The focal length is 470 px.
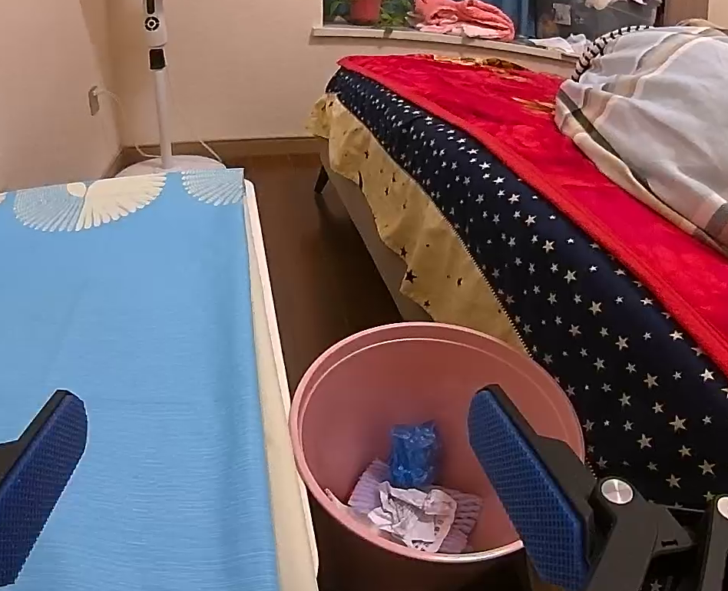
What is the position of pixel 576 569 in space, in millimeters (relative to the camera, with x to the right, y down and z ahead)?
(39, 48, 67)

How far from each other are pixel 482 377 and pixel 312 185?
121.5 cm

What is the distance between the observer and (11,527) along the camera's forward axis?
61mm

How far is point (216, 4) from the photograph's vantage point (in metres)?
1.320

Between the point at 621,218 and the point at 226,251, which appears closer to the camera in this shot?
the point at 621,218

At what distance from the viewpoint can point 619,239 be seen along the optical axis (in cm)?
36.4

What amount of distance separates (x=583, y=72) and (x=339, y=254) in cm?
75.7

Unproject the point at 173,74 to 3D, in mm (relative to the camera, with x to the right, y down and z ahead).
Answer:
(-638, -773, 1415)

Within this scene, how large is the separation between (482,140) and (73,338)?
1.664ft

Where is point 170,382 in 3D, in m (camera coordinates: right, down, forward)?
(-0.156, 0.073, 0.358)

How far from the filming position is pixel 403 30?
1.579 metres

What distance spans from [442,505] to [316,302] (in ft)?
2.184

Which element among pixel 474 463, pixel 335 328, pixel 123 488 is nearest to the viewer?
pixel 123 488

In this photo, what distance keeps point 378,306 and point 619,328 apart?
0.766 meters

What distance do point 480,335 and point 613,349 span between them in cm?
14.7

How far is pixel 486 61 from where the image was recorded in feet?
4.012

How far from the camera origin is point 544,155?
19.46 inches

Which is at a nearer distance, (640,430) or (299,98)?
(640,430)

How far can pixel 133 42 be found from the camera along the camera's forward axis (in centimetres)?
130.9

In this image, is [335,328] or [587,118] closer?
[587,118]

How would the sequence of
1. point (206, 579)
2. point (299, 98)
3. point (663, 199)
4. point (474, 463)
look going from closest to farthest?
point (206, 579) < point (663, 199) < point (474, 463) < point (299, 98)

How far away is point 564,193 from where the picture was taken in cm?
43.1

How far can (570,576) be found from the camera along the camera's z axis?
2.68 inches
